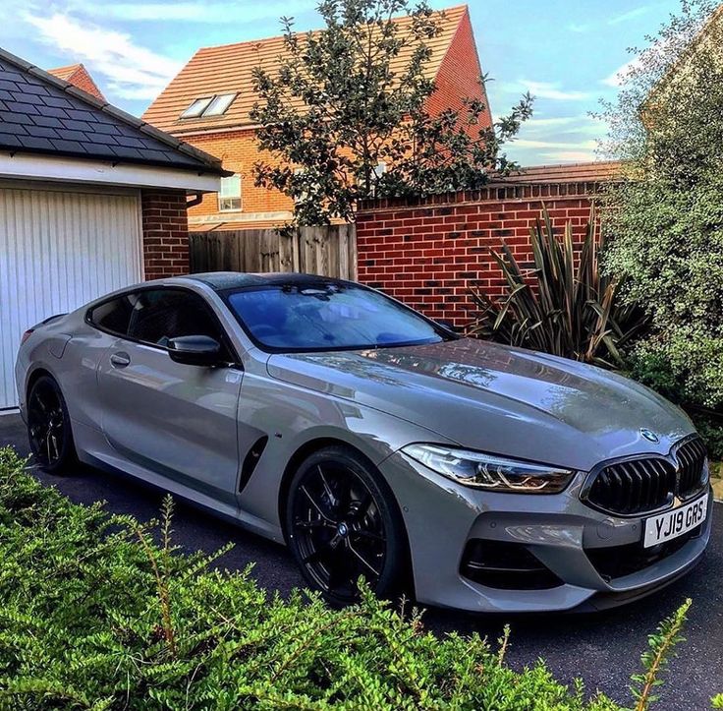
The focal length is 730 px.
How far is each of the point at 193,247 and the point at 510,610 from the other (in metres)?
7.76

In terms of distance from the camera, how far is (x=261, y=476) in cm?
325

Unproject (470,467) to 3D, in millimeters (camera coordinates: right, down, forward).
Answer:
(387, 399, 2590)

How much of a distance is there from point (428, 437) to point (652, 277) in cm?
316

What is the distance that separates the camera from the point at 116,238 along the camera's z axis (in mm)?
8039

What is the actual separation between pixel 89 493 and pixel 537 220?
4.15 m

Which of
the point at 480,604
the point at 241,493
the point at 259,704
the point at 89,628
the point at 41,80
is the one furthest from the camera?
the point at 41,80

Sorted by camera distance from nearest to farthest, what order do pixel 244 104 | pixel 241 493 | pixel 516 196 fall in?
pixel 241 493, pixel 516 196, pixel 244 104

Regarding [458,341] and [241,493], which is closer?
[241,493]

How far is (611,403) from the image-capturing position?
3104mm

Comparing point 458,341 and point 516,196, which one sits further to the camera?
point 516,196

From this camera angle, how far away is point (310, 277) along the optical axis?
4559mm

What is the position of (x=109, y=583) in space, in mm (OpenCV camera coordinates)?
(-733, 663, 2113)

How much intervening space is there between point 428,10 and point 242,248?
11.7 ft

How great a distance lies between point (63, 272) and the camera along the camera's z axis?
301 inches

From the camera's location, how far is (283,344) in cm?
362

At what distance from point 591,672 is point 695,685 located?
0.34m

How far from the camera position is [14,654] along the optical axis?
1.67 m

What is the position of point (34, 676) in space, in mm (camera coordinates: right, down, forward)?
(-699, 686, 1556)

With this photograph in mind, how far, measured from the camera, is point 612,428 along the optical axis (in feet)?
9.30

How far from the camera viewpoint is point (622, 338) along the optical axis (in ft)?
18.3

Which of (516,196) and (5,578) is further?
(516,196)

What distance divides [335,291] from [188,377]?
1114 mm
